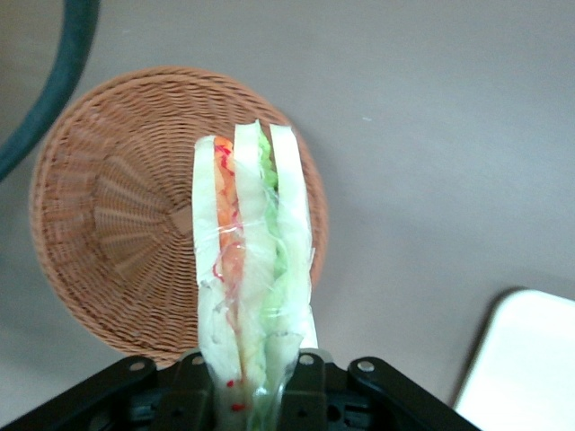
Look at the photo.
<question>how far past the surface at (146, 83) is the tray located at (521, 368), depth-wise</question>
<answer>around 6.5 cm</answer>
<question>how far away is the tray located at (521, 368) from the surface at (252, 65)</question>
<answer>around 43.3 cm</answer>
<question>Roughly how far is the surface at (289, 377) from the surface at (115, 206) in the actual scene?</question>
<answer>around 33.6 cm</answer>
